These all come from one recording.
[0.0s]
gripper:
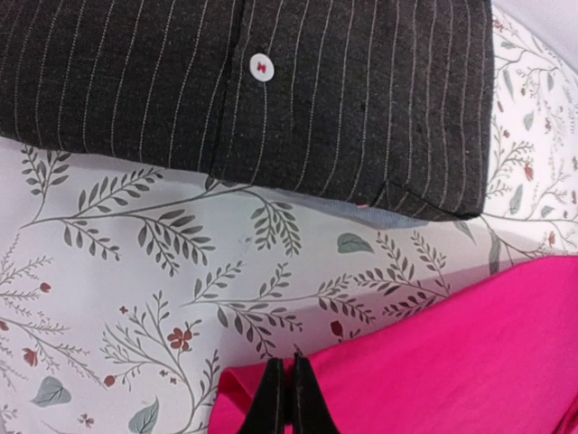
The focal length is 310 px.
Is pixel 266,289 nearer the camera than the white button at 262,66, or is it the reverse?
The white button at 262,66.

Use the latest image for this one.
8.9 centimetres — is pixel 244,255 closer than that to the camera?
No.

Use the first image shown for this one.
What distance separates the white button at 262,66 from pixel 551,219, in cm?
28.9 centimetres.

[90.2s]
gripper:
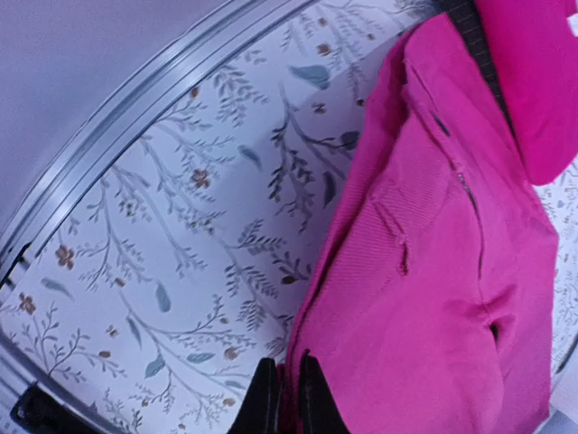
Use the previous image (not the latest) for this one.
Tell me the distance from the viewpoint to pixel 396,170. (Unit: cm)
12.5 centimetres.

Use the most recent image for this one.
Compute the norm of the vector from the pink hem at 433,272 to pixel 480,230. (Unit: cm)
6.2 centimetres.

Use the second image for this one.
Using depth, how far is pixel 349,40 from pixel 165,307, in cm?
25.8 centimetres.

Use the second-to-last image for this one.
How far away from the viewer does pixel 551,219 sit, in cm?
21.7 centimetres.

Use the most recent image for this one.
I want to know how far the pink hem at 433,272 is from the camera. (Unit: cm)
23.0 centimetres.

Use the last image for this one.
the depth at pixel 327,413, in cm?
6.2 centimetres.

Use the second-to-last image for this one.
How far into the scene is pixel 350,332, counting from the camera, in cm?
16.5 centimetres.

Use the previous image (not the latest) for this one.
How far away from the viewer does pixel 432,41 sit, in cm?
13.0 centimetres.

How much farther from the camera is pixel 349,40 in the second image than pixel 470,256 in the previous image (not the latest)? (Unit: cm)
3.3 centimetres.

